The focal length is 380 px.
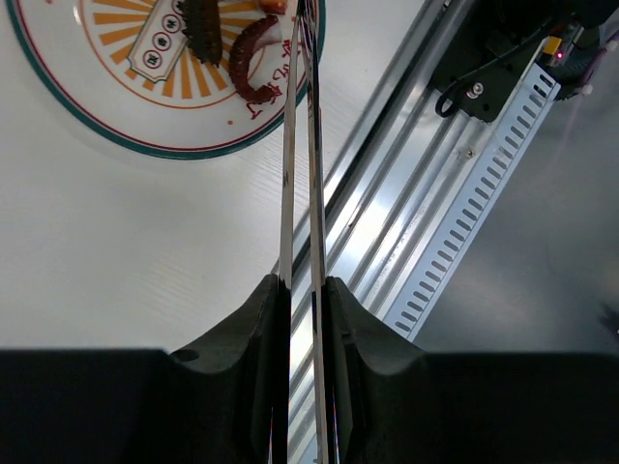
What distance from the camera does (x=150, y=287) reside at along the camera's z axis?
294 millimetres

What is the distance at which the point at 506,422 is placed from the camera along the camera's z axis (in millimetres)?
30

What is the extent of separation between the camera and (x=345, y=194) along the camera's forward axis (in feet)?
1.054

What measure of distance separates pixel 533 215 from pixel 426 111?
0.157 meters

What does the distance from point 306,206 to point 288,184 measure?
24mm

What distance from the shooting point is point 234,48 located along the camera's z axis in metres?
0.264

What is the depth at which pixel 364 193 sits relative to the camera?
12.82 inches

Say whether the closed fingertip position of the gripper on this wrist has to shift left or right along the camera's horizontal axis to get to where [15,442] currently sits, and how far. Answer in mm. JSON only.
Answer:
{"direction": "left", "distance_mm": 21}

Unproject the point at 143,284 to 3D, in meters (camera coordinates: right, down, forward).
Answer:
(-0.130, 0.038, 0.292)

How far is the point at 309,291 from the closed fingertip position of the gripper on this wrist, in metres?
0.180

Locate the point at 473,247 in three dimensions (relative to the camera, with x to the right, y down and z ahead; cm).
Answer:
(15.6, 1.2, 36.1)

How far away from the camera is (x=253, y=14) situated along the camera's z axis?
0.890 ft

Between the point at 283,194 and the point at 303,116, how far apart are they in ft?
0.207

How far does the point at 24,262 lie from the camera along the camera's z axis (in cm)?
26.9

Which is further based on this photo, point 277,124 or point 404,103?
point 404,103

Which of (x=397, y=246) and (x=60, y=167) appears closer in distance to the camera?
(x=60, y=167)

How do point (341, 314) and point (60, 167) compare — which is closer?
point (341, 314)

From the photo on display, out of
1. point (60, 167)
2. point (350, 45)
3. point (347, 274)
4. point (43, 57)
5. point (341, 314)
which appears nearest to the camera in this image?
point (341, 314)

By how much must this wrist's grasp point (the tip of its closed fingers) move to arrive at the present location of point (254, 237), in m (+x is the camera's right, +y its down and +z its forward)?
(-0.044, -0.018, 0.158)

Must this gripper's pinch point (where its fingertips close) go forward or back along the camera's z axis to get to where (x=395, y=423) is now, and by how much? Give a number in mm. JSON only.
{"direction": "back", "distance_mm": 101}

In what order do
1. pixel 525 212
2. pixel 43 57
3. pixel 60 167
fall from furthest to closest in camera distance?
1. pixel 525 212
2. pixel 60 167
3. pixel 43 57

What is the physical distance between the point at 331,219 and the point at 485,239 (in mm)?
157

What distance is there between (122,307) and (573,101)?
17.62 inches

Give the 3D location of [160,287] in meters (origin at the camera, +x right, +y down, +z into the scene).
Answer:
(-0.119, 0.041, 0.295)

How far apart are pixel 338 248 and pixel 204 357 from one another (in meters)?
0.263

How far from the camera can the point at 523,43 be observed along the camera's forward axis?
0.311m

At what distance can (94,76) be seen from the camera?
0.832 feet
